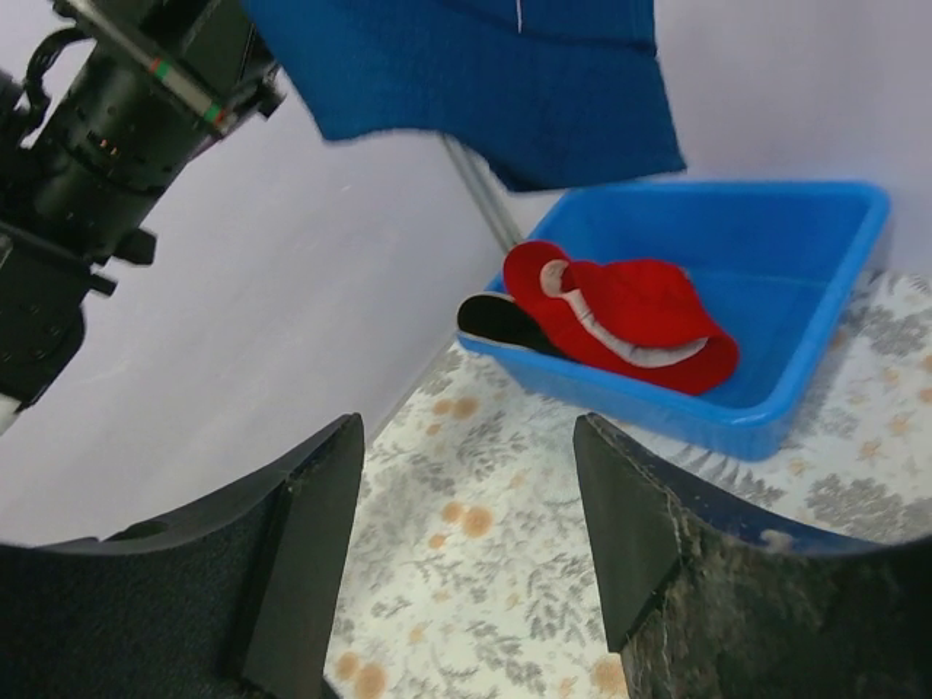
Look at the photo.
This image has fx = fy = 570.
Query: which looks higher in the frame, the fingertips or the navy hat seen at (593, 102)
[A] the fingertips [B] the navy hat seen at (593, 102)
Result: [B] the navy hat seen at (593, 102)
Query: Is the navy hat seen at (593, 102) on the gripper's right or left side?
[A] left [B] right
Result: [B] right
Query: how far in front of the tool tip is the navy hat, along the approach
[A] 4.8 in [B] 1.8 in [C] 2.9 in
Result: [A] 4.8 in
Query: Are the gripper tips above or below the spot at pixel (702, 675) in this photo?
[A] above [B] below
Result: [A] above
